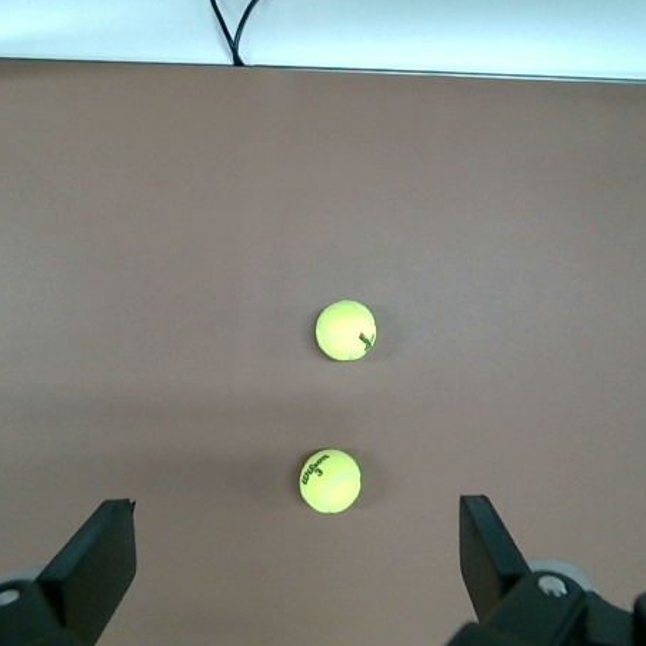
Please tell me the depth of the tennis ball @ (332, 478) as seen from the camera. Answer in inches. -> 23.1 inches, roughly.
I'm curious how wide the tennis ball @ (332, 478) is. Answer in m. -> It measures about 0.063 metres.
